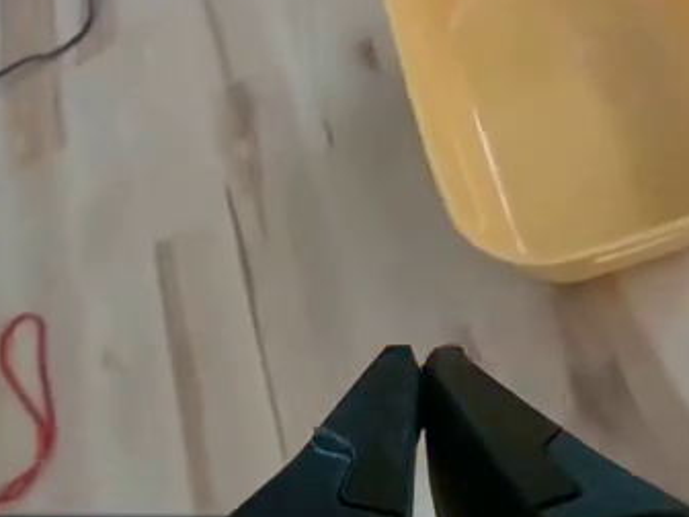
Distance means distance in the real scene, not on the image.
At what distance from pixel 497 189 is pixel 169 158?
0.166 metres

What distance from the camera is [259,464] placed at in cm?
26.6

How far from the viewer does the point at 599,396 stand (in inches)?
8.80

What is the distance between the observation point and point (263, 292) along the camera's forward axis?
0.289m

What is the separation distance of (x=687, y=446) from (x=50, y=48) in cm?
38.6

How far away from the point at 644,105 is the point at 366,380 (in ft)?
0.656

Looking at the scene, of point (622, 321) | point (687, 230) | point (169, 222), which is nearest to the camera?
point (687, 230)

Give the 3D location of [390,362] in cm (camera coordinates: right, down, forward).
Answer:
(0.7, 1.5, 9.8)

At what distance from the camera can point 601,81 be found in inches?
9.92

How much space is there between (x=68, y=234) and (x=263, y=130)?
0.387 feet

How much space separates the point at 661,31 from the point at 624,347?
0.119 metres

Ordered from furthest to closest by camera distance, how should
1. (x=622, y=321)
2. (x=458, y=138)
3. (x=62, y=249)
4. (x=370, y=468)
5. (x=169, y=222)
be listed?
(x=62, y=249), (x=169, y=222), (x=458, y=138), (x=622, y=321), (x=370, y=468)

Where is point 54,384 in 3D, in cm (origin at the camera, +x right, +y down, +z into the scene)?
(-13.8, 6.0, 32.1)

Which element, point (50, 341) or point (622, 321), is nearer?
point (622, 321)

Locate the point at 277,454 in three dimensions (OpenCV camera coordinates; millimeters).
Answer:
(-26, 77, 264)

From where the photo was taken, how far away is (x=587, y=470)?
6.6 centimetres

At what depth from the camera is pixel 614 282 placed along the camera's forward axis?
0.763 ft

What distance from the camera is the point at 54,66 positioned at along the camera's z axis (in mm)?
391

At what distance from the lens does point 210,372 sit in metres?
0.289

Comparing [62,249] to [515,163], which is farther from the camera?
[62,249]

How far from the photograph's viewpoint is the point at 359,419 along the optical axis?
0.078m

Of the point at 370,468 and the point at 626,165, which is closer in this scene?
the point at 370,468

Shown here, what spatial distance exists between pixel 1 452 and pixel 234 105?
20.0 cm
